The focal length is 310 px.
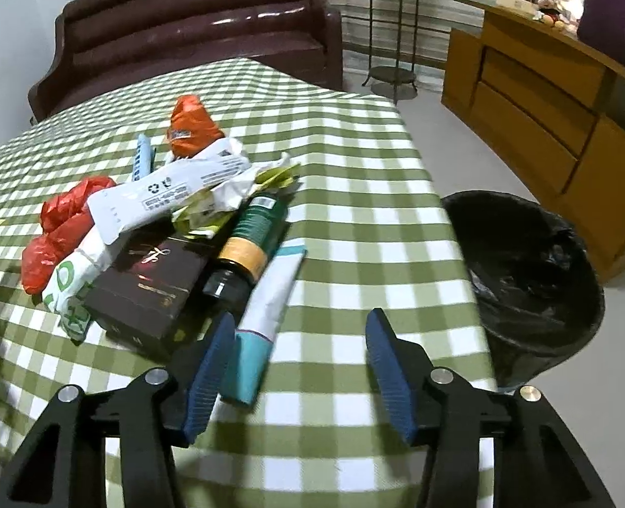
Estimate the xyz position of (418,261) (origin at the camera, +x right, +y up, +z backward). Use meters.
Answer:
(0.059, -0.004, -0.166)

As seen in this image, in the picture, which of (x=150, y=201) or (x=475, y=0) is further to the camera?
(x=475, y=0)

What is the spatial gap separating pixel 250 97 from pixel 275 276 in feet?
0.988

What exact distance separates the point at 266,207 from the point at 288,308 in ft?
0.182

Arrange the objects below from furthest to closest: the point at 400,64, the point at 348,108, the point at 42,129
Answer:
the point at 400,64 > the point at 42,129 > the point at 348,108

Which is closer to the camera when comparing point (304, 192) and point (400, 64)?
point (304, 192)

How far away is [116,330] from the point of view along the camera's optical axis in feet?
0.420

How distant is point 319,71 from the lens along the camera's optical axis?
1.447 m

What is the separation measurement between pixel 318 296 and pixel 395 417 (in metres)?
0.081

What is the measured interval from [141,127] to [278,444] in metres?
0.320

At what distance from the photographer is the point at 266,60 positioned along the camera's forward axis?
4.409ft

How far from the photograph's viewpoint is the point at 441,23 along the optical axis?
4.363 ft

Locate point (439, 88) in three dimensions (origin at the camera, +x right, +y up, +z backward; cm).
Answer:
(80.1, 102.0, -163.9)

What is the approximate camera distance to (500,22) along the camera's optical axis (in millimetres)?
826

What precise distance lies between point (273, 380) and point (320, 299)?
0.046 meters

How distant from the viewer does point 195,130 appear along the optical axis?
198 mm

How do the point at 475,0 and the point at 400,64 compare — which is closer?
the point at 475,0

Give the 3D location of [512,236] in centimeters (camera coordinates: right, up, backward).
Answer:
(25.7, 2.0, -34.3)

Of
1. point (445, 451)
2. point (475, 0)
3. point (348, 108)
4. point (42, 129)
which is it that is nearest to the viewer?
point (445, 451)

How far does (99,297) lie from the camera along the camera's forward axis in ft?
0.419

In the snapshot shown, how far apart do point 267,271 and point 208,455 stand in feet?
0.308

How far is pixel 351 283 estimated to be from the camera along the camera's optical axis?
15.8 centimetres

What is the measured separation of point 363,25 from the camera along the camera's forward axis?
1.551 m
